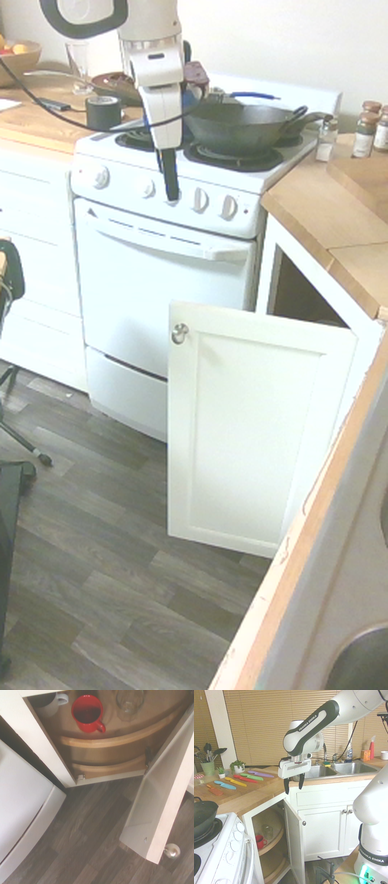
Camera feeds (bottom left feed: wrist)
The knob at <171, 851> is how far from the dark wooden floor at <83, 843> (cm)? 39.3 centimeters
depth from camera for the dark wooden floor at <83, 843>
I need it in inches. 44.4 inches
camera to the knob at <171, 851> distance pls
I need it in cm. 110.2 centimeters
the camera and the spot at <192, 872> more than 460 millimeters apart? Yes
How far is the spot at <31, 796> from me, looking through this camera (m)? 0.723 meters
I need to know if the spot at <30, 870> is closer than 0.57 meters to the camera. No
